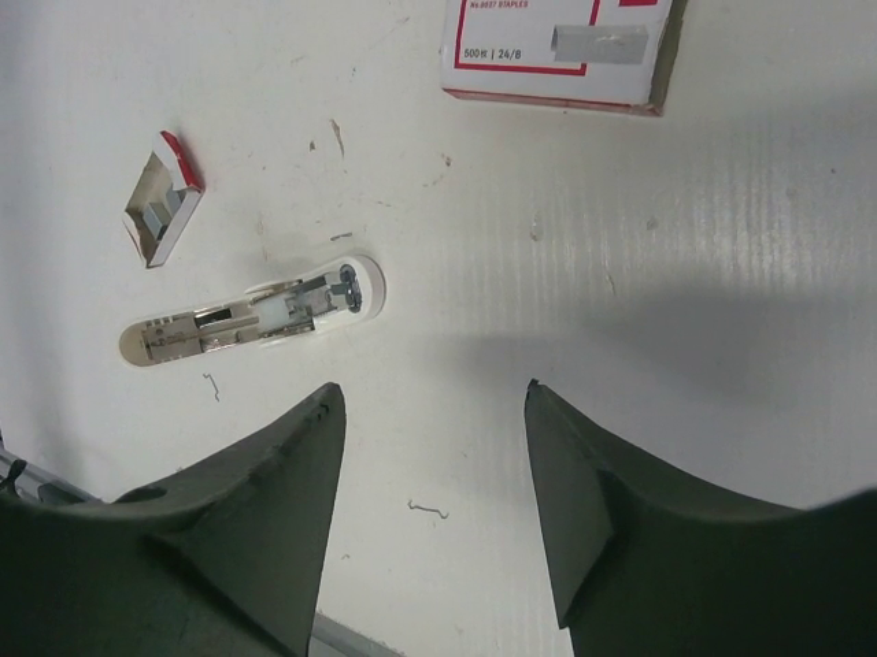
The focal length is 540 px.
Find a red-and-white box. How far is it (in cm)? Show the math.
Location: (510, 30)
Edge pixels: (443, 57), (674, 57)
Size in pixels = 674 - 443 = 231 px
Actual size ~ 6.7 cm
Distance = focal length * actual size / size in pixels = 540 * 6.7 / 231 = 15.7 cm
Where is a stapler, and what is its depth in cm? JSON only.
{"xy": [254, 312], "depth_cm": 23.2}
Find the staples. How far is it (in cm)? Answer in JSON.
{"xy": [161, 197], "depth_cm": 29.6}
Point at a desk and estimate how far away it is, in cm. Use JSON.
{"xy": [713, 273], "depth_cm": 14.3}
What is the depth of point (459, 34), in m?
0.161
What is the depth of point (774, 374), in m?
0.138
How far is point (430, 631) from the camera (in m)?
0.231
